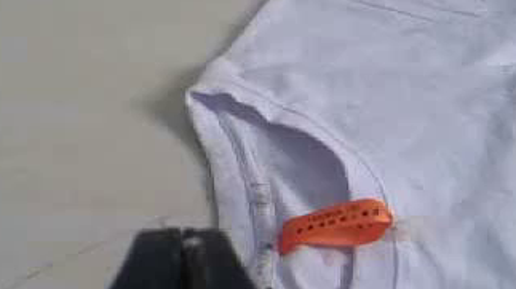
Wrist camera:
Which word wrongly describes where the orange tag at x=336, y=225 is relative to the collar at x=229, y=154, right or left?
A. left
B. right
=> A
To wedge a folded napkin into the gap between the collar at x=229, y=154 and the orange tag at x=336, y=225, which side of the collar at x=229, y=154 should it go against, from the camera's view: right or left?
A. right
B. left
=> A
If a gradient fades the image to black at its bottom edge, which of the orange tag at x=336, y=225 or the collar at x=229, y=154 would be dimmed more?
A. the orange tag
B. the collar
=> A
